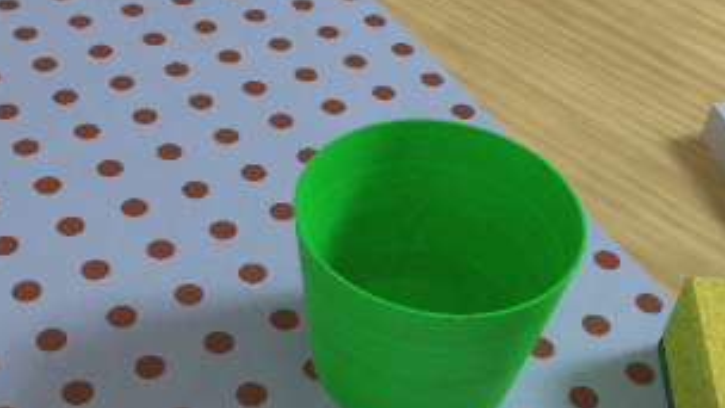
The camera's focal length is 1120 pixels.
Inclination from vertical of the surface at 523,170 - 7 deg
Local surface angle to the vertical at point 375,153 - 7 deg
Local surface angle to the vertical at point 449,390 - 8 deg
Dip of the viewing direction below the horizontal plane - 41 deg
